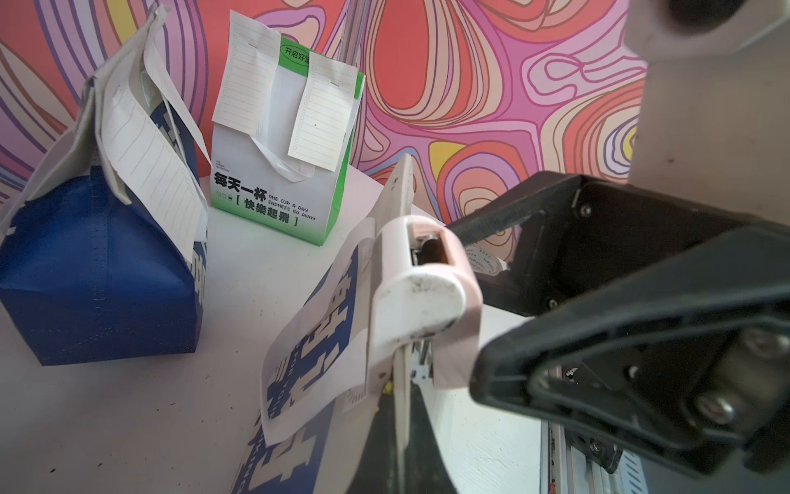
Width of the green bag seen at [278, 180] greater than 13 in? Write 1 for yes and 0 for no.
0
Work out whether the green bag seen at [278, 180] or the standing blue bag seen at [97, 278] is the more distant one.
green bag
How far does the standing blue bag seen at [97, 278] sit from the green bag seen at [278, 180]? Use inches. A rough figure will do.
10
